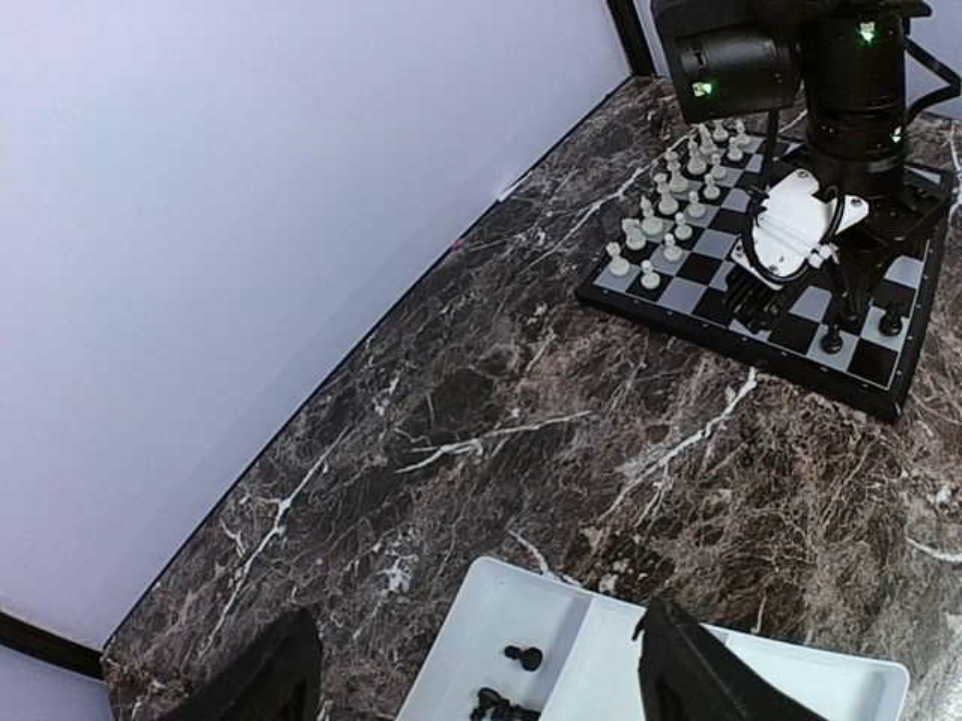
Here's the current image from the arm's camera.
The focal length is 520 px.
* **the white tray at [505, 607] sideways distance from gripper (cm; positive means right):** +2.1
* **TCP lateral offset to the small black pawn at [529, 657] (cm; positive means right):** +3.4
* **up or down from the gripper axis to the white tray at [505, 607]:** down
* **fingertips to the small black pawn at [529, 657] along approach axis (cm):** 11.8
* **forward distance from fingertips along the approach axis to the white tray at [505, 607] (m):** 0.158
